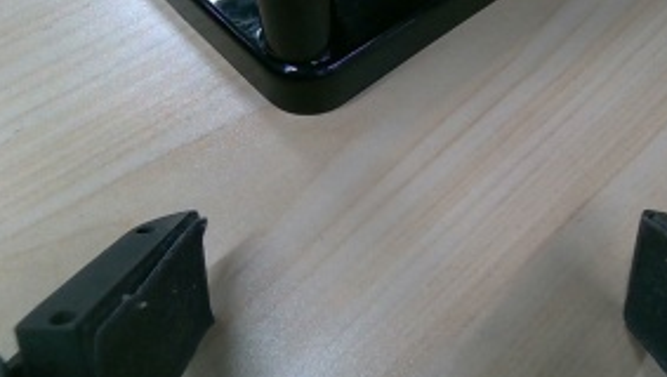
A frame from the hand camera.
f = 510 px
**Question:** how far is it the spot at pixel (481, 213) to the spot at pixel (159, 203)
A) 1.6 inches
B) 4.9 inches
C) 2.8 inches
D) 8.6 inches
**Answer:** C

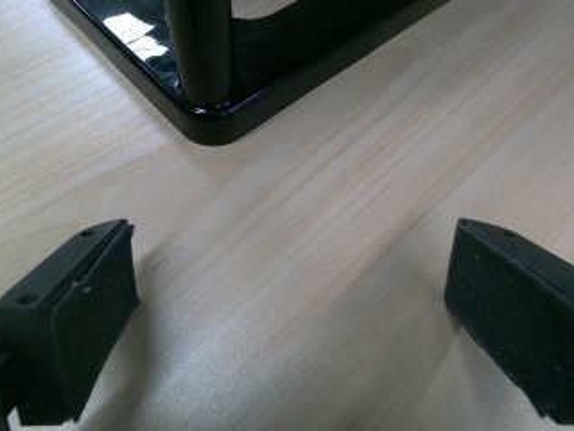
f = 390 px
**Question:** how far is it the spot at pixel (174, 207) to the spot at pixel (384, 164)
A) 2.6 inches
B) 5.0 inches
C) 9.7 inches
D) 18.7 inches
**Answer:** A

